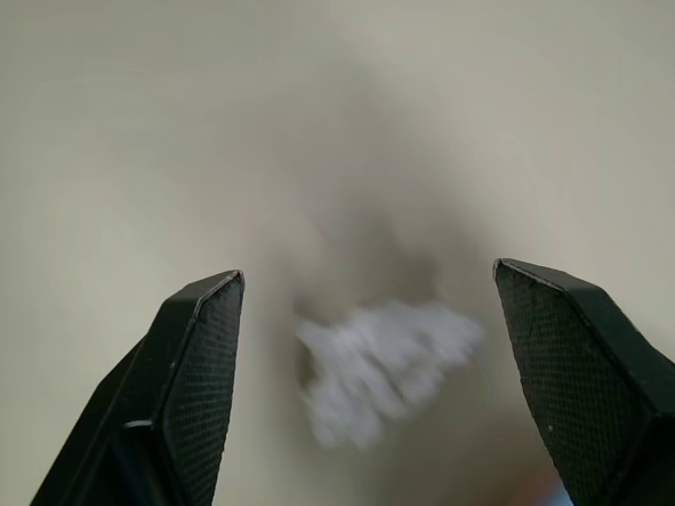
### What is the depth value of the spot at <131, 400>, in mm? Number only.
59

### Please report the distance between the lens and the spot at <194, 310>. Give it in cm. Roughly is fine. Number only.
7

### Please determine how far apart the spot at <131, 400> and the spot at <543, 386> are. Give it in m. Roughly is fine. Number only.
0.07

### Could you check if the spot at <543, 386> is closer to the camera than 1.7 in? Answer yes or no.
no

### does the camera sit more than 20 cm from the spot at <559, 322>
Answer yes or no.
no

